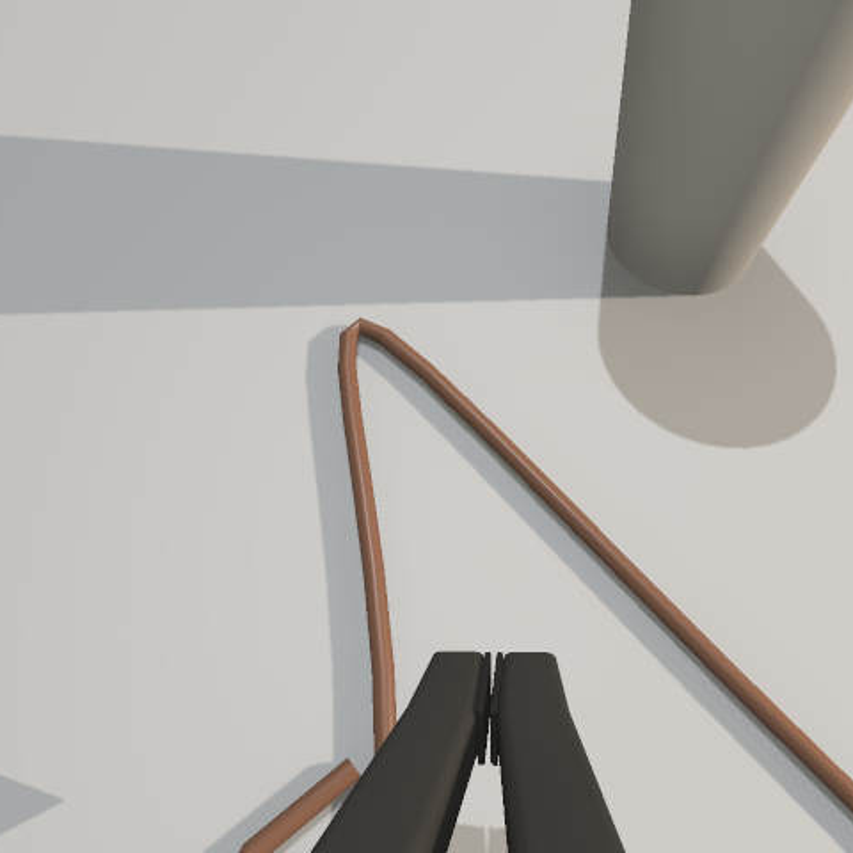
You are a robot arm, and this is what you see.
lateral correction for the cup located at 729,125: right
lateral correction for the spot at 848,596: right
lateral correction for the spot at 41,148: left
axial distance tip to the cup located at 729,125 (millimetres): 80
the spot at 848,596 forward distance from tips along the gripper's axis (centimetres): 6.7
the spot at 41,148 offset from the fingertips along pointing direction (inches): 5.8
